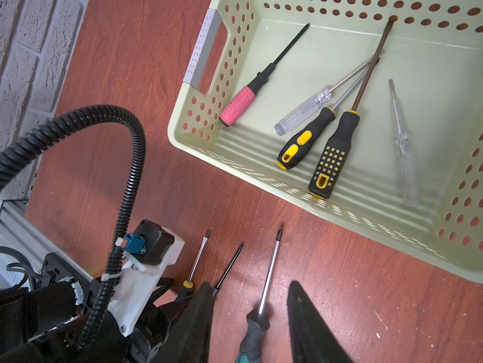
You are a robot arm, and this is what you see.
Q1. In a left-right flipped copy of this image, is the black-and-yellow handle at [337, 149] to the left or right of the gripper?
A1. Left.

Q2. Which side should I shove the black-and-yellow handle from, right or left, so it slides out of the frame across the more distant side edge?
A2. Right.

